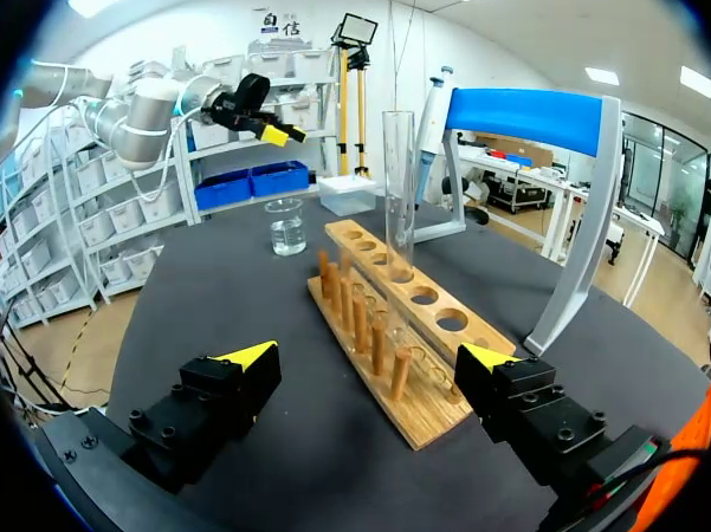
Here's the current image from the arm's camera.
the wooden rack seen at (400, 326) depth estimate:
225 millimeters
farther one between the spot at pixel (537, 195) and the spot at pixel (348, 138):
The spot at pixel (537, 195)
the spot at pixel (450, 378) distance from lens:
184 millimeters
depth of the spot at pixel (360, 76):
1601 millimeters
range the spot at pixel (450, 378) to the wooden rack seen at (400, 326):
67 millimeters
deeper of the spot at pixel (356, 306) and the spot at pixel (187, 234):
The spot at pixel (187, 234)
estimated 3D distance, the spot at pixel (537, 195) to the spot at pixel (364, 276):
3669 millimeters
